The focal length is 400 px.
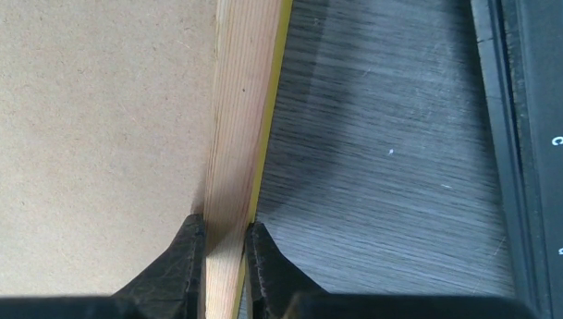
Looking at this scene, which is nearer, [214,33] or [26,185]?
[214,33]

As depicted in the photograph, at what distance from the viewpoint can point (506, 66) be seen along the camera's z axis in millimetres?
90

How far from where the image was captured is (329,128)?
127mm

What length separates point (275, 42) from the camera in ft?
0.345

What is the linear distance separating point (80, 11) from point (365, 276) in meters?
0.137

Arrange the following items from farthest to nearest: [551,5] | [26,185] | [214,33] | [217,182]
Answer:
[26,185] → [217,182] → [214,33] → [551,5]

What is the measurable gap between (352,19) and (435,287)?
107mm

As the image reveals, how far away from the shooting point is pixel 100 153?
0.449 ft

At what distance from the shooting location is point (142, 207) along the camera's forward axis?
14.9 cm

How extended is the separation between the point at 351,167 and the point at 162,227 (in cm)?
7.7

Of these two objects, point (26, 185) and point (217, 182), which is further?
point (26, 185)

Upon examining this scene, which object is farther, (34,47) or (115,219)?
(115,219)

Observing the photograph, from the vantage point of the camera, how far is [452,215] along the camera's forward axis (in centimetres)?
13.8

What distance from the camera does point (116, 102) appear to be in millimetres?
124

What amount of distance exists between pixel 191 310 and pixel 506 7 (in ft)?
0.274

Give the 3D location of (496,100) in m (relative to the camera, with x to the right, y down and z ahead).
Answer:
(0.048, -0.013, 0.095)

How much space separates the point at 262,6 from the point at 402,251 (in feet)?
0.330

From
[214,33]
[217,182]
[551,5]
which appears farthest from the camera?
[217,182]

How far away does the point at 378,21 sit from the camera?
108mm

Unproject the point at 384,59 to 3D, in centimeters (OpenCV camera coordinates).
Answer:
(2.7, -2.7, 11.2)

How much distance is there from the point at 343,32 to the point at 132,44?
59 mm

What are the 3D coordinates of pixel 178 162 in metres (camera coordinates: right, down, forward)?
(-0.035, 0.001, 0.134)

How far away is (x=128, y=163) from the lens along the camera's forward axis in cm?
13.7
